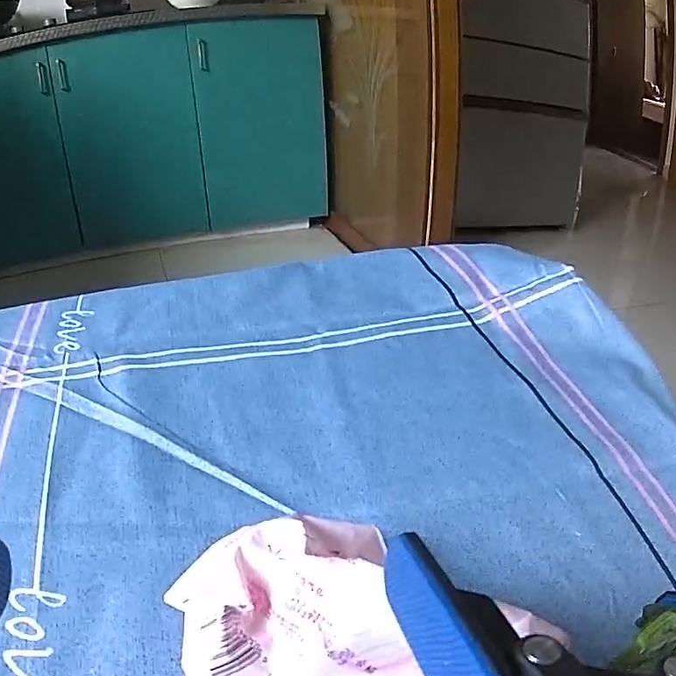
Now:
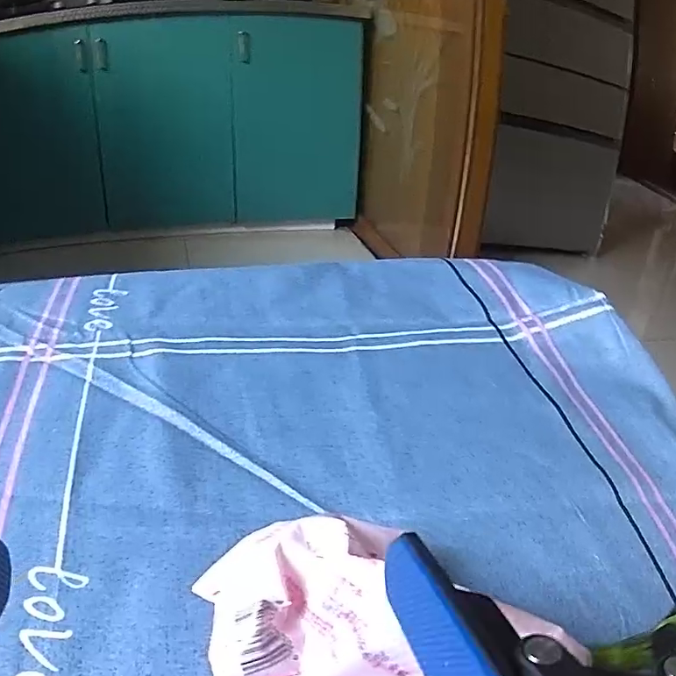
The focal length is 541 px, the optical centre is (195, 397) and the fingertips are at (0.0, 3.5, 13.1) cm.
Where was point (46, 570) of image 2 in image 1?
[26, 591]
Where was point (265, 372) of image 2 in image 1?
[231, 379]
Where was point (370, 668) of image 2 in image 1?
[337, 666]
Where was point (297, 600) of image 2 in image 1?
[261, 603]
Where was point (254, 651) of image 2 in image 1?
[223, 656]
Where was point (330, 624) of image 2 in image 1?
[295, 625]
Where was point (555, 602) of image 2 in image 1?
[537, 584]
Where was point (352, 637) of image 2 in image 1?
[317, 637]
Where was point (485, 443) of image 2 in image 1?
[457, 430]
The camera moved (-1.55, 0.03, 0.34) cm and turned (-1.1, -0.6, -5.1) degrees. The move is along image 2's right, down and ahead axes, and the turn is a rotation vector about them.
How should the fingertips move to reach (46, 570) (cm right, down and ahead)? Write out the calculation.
In image 1: (26, 591)
Lens distortion: too large to triangulate
Estimated depth ~ 21.6 cm
Right of the camera ~ -6.3 cm
Down from the camera ~ 7.4 cm
From the fingertips = (right, down, depth) - fingertips = (-6.3, 7.4, 21.6) - (0.0, 3.5, 13.1) = (-6.3, 3.9, 8.5) cm
Between the fingers? no
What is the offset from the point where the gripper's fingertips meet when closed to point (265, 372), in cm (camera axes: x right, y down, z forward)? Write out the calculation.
In image 1: (231, 379)
Lens distortion: small
Corrected for the turn = (231, 379) rotated by (1.1, 0.6, 5.1) degrees = (239, 372)
Shift in x = 239 - 265 = -26 px
Pixels from centre = 239 - 195 = 44 px
Depth = (focal length * move right - pixels from centre * move ahead) / shift = (541 * (-1.55) - 44 * 0.34) / (-26) = (-838.55 - 14.96) / (-26) = -853.51 / (-26) = 32.8 cm
Right of the camera = (x - centre x) * depth / focal length = (265 - 195) * 32.8 / 541 = 4.2 cm
Down from the camera = (y - centre y) * depth / focal length = (372 - 397) * 32.8 / 541 = -1.5 cm
From the fingertips = (right, down, depth) - fingertips = (4.2, -1.5, 32.8) - (0.0, 3.5, 13.1) = (4.2, -5.0, 19.7) cm
Between the fingers? no
